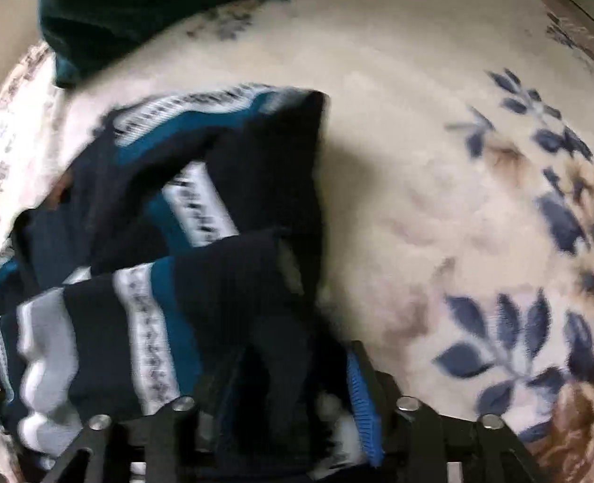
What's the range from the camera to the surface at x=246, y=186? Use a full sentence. The surface at x=246, y=186 is at a depth of 0.121 metres.
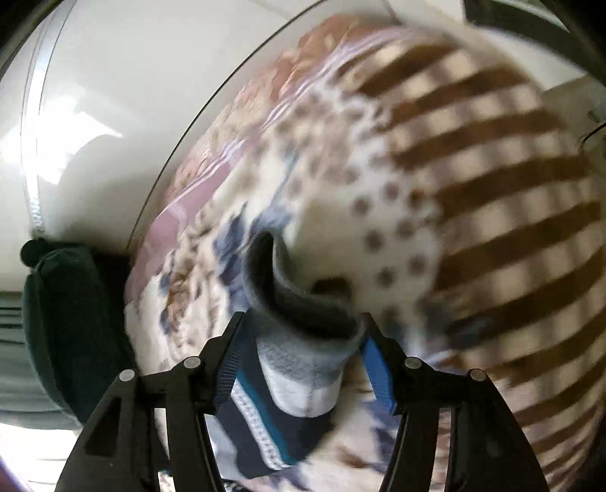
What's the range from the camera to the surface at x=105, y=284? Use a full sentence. The surface at x=105, y=284 is at a depth of 0.455 metres.
